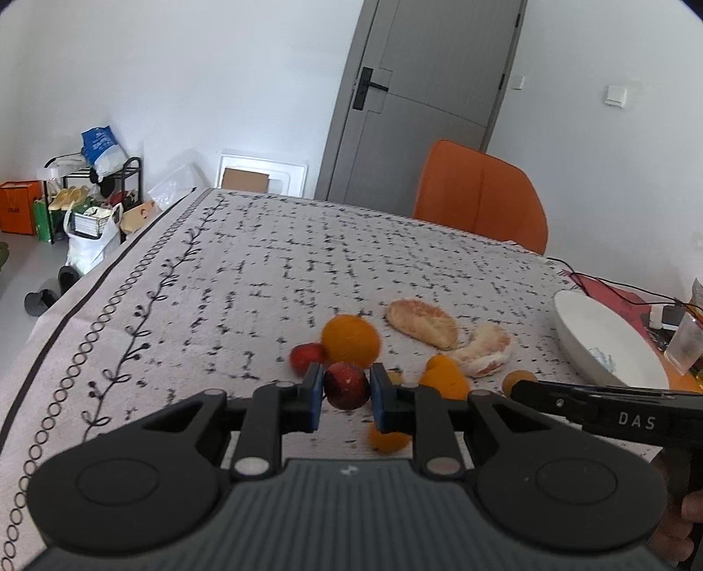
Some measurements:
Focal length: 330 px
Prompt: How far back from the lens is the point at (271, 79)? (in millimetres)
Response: The camera is 1329 mm from the point at (271, 79).

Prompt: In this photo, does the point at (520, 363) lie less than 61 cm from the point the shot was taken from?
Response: Yes

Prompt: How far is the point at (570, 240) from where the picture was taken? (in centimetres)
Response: About 104 cm.

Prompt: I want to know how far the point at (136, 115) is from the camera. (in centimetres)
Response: Maybe 128 cm.

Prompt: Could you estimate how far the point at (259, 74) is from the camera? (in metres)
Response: Somewhere near 1.30 m.

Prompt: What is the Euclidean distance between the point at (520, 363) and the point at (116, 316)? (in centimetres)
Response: roughly 35 cm

